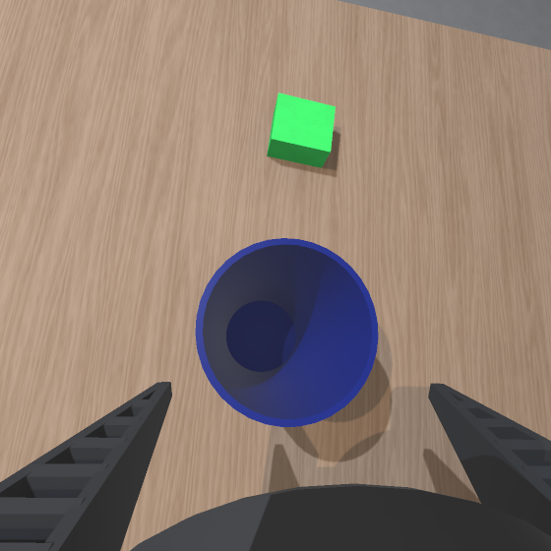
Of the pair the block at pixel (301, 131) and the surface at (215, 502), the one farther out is the block at pixel (301, 131).
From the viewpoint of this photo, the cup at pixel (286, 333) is 9.7 in away.
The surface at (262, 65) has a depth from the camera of 11.7 in.
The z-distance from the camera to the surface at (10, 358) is 8.5 in.
